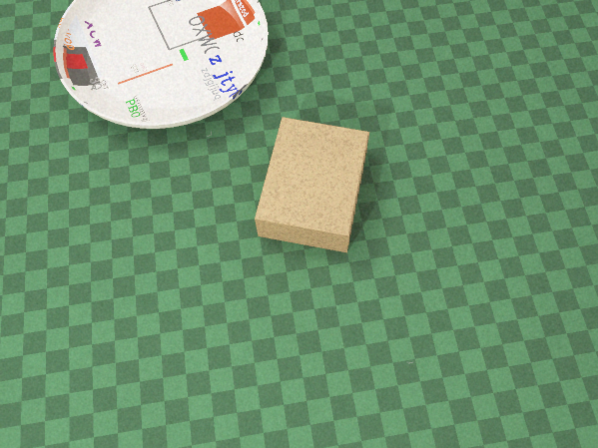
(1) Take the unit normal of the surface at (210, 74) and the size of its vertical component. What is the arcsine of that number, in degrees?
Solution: 90°
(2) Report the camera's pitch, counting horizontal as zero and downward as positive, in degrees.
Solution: 64°
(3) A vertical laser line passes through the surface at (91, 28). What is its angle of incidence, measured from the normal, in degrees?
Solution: 23°
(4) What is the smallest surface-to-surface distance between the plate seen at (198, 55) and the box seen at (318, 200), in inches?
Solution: 1.4 inches
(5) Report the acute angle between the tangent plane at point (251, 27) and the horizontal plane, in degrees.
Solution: 30°
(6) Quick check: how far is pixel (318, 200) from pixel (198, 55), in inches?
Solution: 5.8 inches
